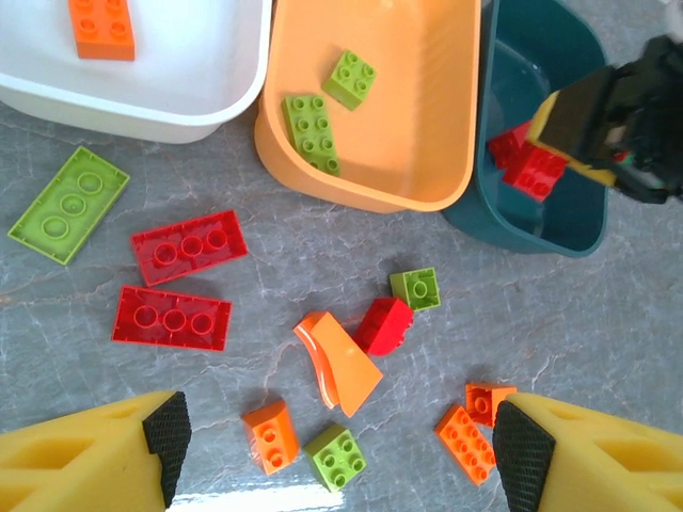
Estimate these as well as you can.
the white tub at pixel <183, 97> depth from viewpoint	28.3 cm
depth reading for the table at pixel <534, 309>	42.4 cm
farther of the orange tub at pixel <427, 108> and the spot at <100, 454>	the orange tub at pixel <427, 108>
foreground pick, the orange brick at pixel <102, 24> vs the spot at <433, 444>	the orange brick at pixel <102, 24>
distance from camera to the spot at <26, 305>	23.3 cm
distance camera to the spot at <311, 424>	30.2 cm
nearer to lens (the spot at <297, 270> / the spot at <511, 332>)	the spot at <297, 270>
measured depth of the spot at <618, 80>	23.7 cm
